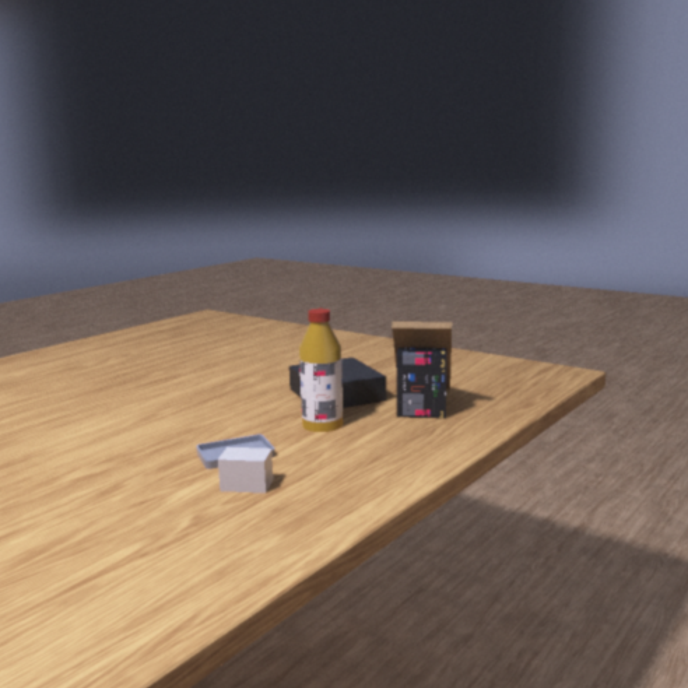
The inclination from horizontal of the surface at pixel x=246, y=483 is 90 deg.
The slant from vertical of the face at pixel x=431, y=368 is 0 deg.
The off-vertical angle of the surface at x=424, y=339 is 45 deg.
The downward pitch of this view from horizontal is 14 deg.
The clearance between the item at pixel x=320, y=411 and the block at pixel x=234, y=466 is 6.3 inches.
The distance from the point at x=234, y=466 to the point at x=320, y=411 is 8.1 inches.
